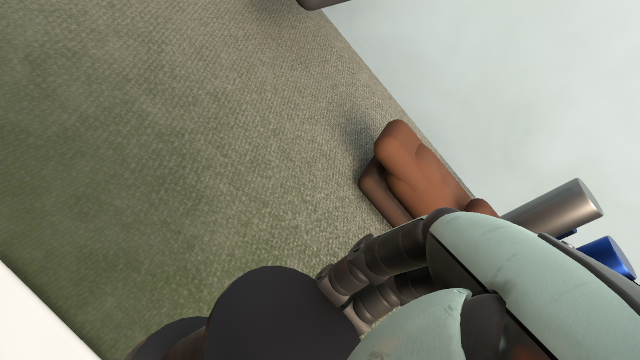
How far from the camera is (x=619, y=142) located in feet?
4.51

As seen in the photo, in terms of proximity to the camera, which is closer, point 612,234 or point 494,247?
point 494,247

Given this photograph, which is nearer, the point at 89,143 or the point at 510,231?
the point at 510,231

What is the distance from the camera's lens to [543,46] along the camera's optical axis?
4.378 ft

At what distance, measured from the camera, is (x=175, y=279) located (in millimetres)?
424

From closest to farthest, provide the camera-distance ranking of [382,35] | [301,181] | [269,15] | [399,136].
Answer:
1. [301,181]
2. [399,136]
3. [269,15]
4. [382,35]

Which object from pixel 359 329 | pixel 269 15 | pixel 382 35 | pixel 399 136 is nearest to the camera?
pixel 359 329

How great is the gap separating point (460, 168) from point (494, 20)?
52.4cm

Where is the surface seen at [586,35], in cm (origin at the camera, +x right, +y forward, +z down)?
(80.0, 128.3, -43.4)

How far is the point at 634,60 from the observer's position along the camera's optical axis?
1268mm

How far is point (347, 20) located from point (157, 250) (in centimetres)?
128.1

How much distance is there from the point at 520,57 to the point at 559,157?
372 millimetres

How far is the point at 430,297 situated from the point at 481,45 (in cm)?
148.2

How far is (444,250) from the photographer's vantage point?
97 millimetres

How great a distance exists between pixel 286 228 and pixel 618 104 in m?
1.27

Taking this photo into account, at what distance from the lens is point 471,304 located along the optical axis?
76mm

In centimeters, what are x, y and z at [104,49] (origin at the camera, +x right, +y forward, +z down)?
(-26.1, 51.7, -15.8)

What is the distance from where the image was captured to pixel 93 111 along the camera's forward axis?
1.509 ft

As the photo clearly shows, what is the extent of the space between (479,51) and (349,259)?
1.43 metres

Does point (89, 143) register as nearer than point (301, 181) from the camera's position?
Yes

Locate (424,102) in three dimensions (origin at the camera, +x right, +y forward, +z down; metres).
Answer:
(0.376, 1.539, -0.279)

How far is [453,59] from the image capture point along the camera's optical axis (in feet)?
4.73

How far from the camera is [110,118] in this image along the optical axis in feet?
1.54
